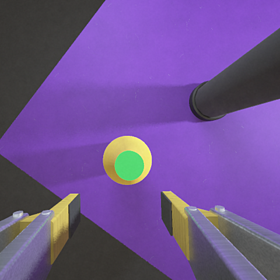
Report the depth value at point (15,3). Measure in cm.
Roughly 112.0 centimetres.
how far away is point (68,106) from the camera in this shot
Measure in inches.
Roughly 13.7 inches.
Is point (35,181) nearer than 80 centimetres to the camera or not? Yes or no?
No.
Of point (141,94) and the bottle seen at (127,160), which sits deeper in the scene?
Point (141,94).
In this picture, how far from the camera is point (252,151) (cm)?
Roughly 39.4 centimetres.
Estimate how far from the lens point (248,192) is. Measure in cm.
Roughly 38.9 centimetres.
